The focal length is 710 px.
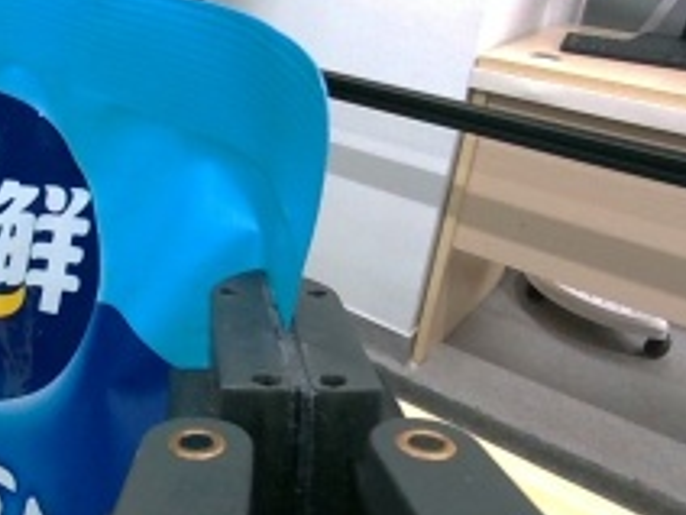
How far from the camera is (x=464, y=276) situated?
183.7 cm

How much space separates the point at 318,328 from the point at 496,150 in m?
1.487

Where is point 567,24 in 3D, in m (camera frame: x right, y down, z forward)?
(0.552, -0.588, 1.943)

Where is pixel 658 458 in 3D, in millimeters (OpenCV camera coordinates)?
(643, 421, 1597)

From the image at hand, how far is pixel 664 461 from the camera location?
1.593 meters

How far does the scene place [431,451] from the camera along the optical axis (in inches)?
2.75

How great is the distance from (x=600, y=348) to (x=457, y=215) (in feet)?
2.061

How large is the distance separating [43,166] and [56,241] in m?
0.016

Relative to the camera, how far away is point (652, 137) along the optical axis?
1.340 meters

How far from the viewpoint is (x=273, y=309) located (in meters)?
0.099

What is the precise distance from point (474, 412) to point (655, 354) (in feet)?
2.003

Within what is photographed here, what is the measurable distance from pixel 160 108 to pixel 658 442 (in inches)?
68.45

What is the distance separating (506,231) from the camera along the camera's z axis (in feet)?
5.185

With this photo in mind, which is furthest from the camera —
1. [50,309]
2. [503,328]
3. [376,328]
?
[503,328]

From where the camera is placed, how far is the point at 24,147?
0.468 feet

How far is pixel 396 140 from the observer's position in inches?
62.64

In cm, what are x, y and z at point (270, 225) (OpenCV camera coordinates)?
(-1.1, -0.5, 10.8)

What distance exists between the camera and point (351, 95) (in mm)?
1263

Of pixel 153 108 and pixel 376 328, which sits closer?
pixel 153 108

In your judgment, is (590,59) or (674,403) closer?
(590,59)

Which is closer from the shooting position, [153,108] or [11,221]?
[153,108]

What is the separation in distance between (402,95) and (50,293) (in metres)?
1.120

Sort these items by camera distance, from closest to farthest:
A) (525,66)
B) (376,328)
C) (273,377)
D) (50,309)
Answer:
(273,377), (50,309), (525,66), (376,328)
